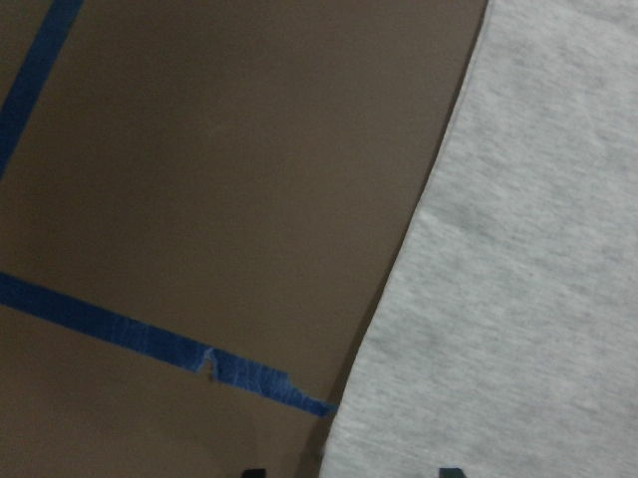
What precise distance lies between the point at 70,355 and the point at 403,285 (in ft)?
0.364

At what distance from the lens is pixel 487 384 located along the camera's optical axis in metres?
0.157

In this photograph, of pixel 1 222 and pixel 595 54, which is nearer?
pixel 1 222

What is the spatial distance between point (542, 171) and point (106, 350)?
0.162m

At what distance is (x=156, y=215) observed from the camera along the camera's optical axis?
0.155 m

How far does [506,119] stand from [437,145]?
2.8cm

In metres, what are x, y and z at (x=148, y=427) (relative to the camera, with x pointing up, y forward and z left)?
(-0.060, 0.148, 0.055)

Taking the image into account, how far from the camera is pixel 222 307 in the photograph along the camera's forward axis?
0.154m

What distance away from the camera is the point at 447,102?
0.552ft

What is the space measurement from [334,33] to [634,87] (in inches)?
4.54

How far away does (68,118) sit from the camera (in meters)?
0.156

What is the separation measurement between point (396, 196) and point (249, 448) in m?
0.098

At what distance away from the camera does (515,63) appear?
0.171 m

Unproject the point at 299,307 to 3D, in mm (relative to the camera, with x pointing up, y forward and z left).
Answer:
(-22, 156, 7)

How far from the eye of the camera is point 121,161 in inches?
6.15

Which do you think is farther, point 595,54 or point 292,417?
point 595,54

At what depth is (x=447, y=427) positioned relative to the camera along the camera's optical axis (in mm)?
153

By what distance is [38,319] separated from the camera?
149mm

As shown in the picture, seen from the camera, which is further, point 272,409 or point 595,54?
point 595,54

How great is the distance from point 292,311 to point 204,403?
4.1 cm

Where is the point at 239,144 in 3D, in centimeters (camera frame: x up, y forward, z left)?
(3.3, 16.0, 2.8)
